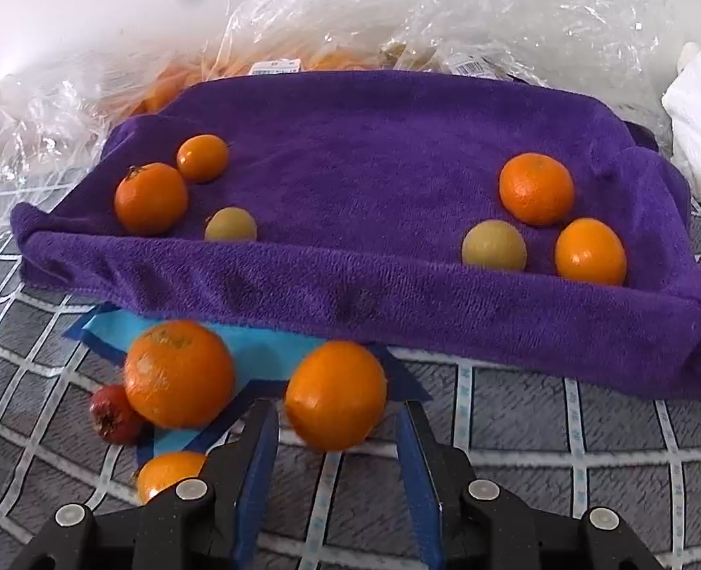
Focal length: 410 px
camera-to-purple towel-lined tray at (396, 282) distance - 5.4 inches
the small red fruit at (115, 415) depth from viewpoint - 4.9 inches
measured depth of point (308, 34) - 13.4 inches
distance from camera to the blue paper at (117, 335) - 6.8 inches
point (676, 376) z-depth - 4.7 inches
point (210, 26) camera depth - 15.3 inches
